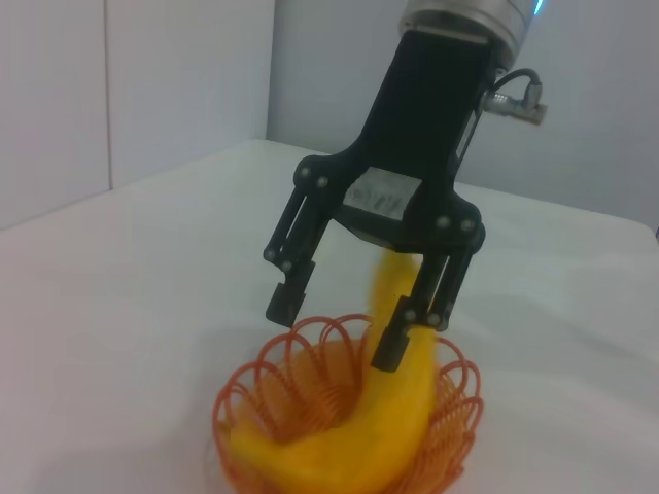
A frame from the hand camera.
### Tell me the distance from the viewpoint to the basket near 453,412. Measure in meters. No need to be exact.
0.37 m.

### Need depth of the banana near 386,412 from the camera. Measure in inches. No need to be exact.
13 in.

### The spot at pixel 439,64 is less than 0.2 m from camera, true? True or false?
False.

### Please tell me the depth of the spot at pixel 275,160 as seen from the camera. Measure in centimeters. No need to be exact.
97 cm.

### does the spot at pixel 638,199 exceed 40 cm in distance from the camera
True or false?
True.

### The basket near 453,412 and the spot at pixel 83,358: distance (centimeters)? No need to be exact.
26 cm.

